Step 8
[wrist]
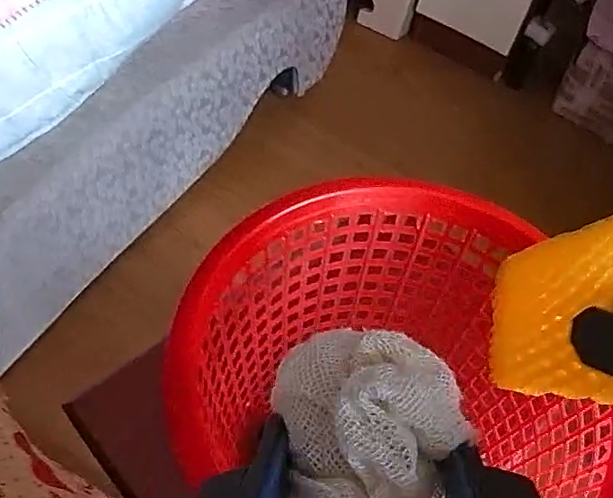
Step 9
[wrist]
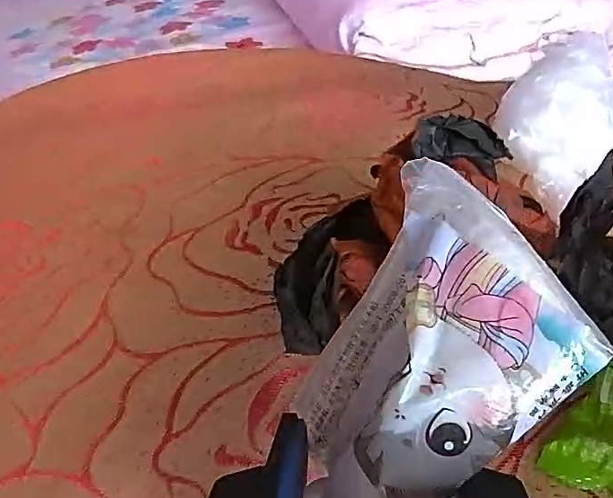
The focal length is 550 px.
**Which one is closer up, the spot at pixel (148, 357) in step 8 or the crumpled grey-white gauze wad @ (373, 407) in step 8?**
the crumpled grey-white gauze wad @ (373, 407) in step 8

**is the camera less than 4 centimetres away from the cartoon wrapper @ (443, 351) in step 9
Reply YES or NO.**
NO

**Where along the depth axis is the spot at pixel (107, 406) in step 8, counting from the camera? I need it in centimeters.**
about 36.2 centimetres

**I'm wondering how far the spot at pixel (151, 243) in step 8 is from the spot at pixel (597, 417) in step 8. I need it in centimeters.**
about 79.8 centimetres

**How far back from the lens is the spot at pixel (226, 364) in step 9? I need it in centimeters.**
about 18.6 centimetres

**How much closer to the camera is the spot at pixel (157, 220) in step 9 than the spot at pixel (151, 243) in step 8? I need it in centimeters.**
67.0 centimetres

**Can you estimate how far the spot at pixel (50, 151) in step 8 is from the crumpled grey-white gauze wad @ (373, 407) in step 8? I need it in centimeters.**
about 68.7 centimetres

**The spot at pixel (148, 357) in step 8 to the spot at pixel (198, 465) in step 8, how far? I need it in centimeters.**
about 22.0 centimetres

